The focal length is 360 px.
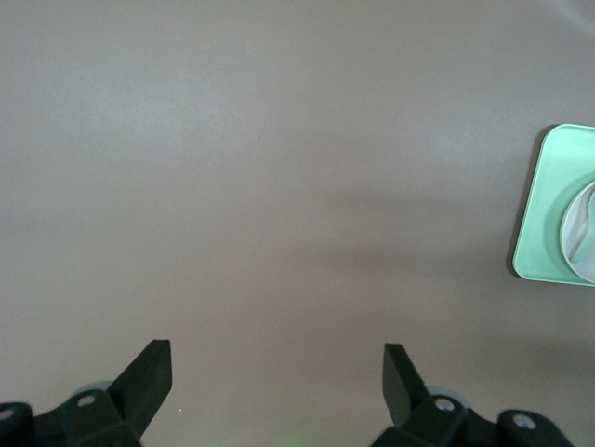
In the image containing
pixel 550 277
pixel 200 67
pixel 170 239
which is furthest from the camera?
pixel 550 277

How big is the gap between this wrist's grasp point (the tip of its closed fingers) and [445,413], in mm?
83

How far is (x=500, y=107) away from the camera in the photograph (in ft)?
1.916

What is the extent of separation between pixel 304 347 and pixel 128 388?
550 millimetres

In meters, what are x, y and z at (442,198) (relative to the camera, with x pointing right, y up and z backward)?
(0.238, 0.048, -0.605)

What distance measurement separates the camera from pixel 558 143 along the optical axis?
59.4 cm

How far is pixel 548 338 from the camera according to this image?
0.659 m

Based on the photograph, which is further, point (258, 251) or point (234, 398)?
point (234, 398)

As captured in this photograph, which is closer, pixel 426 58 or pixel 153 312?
pixel 426 58

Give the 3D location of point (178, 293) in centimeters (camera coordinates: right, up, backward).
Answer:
(-20.6, -11.2, -61.0)

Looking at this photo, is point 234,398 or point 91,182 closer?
point 91,182

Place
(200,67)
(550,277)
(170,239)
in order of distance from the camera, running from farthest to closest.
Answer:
1. (550,277)
2. (170,239)
3. (200,67)

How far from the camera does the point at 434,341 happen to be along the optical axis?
649 millimetres

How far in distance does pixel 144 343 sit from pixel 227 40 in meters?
0.516

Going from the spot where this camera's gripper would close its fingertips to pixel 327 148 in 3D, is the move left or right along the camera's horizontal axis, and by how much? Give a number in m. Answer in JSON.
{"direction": "right", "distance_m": 0.054}

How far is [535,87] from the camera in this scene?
0.581 meters

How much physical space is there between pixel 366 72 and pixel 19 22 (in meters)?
0.520

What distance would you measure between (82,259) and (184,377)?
0.879 feet

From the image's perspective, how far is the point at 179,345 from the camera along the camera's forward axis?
626mm

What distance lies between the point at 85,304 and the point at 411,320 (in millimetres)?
562

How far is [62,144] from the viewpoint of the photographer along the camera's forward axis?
559 mm

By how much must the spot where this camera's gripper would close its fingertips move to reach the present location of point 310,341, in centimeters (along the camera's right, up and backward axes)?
(2.7, -13.9, -47.2)

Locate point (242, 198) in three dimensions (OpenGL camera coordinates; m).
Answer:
(-0.095, 0.047, -0.588)

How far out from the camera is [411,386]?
4.59 inches

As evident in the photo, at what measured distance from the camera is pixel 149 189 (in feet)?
1.895

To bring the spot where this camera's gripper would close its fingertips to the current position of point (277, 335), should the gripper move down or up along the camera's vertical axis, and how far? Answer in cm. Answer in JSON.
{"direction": "down", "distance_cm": 12.7}

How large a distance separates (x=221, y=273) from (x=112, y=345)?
23.3 centimetres
